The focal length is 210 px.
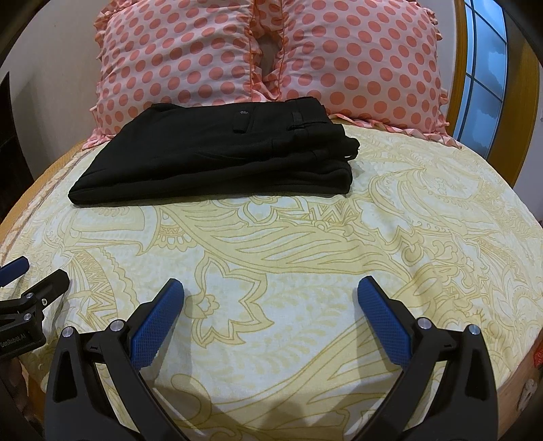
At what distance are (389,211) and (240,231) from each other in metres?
0.126

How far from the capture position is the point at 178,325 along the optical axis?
9.9cm

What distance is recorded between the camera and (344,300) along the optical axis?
0.365 feet

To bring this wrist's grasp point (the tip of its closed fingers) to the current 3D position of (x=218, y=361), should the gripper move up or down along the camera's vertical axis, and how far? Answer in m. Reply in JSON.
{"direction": "down", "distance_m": 0.034}

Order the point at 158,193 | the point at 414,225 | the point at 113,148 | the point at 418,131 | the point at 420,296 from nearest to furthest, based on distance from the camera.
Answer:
1. the point at 420,296
2. the point at 414,225
3. the point at 158,193
4. the point at 113,148
5. the point at 418,131

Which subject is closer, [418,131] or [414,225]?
[414,225]

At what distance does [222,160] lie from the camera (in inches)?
6.58

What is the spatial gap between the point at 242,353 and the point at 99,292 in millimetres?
108

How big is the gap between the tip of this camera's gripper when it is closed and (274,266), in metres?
0.008

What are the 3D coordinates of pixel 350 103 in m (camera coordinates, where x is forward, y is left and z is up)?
(0.332, -0.150, 0.221)

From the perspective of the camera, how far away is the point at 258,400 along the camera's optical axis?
72mm

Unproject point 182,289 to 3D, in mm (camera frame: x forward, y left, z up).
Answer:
(109, 51, -39)

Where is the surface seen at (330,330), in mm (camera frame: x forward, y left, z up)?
(99, -32, -58)

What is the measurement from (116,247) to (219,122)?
0.199m

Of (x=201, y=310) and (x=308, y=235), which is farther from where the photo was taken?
(x=308, y=235)

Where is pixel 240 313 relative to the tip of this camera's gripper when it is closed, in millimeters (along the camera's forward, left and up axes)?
(-22, 17, -15)

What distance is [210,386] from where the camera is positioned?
76mm

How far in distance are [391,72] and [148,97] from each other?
487 millimetres

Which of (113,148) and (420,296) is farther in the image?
(113,148)

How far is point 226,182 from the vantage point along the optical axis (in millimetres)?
176

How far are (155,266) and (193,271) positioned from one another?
0.029 meters

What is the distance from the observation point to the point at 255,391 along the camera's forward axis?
0.075 metres

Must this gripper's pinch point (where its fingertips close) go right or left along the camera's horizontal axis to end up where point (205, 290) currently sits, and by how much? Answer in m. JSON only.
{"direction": "left", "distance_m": 0.040}

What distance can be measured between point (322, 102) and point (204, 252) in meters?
0.347

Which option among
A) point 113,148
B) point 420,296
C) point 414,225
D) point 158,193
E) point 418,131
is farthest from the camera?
point 418,131

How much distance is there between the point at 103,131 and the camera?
1.232ft

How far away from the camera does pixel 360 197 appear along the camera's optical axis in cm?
17.6
